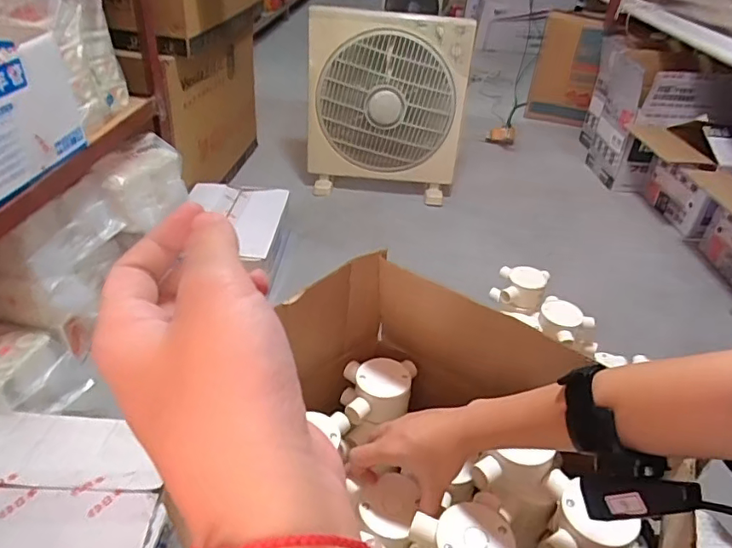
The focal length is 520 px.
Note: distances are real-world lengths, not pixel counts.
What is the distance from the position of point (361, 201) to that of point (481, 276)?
35.3 cm

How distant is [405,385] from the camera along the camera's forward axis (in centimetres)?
60.5

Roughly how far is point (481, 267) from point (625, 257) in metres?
0.332

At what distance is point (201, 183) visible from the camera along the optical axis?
3.516 ft

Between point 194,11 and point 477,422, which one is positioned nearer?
point 477,422

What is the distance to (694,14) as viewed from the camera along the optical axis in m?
1.293

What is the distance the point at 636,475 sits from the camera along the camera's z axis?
34.2cm

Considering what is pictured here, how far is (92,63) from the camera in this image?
731mm

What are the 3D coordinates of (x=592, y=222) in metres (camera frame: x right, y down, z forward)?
(0.589, -0.134, 1.334)

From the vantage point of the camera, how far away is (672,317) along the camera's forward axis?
1045 mm

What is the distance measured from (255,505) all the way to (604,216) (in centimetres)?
141.7

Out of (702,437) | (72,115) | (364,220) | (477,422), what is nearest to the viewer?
(702,437)

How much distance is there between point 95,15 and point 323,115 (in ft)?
1.816

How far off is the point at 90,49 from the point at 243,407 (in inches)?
30.81

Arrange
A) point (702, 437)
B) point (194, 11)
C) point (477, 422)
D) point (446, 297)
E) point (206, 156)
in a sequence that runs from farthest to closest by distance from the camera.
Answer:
point (206, 156), point (194, 11), point (446, 297), point (477, 422), point (702, 437)

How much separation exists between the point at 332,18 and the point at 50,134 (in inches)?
27.30

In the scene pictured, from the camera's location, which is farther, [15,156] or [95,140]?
[95,140]

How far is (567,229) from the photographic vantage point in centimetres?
130.1

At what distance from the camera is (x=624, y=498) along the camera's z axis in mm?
347

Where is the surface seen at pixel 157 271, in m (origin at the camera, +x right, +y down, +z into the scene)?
(-0.077, -0.001, 0.193)

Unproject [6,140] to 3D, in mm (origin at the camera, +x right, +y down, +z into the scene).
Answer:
(-375, -139, 550)

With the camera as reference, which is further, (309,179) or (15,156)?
(309,179)

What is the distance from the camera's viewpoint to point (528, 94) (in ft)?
5.828
